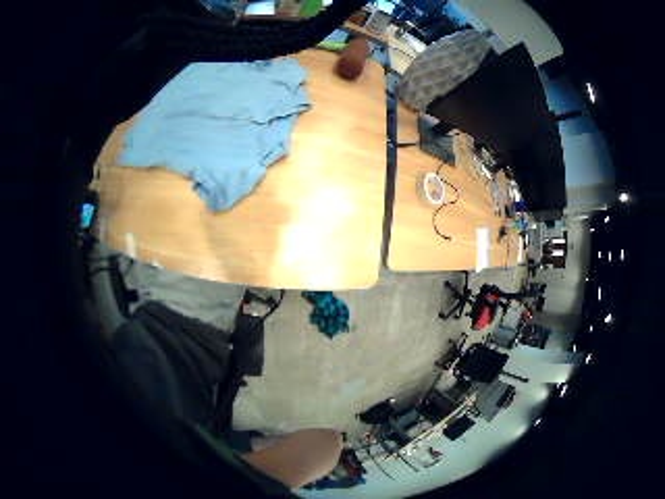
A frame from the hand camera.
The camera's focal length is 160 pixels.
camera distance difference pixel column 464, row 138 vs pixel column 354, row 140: 27.3 cm.
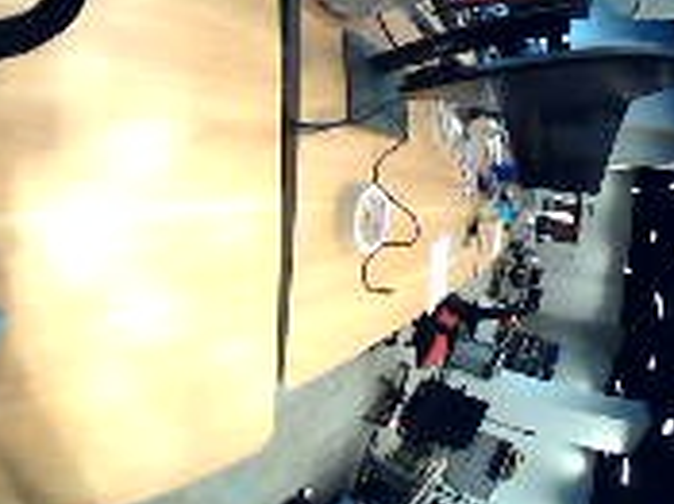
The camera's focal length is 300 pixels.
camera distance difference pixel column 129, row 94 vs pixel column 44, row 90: 6.0 cm.
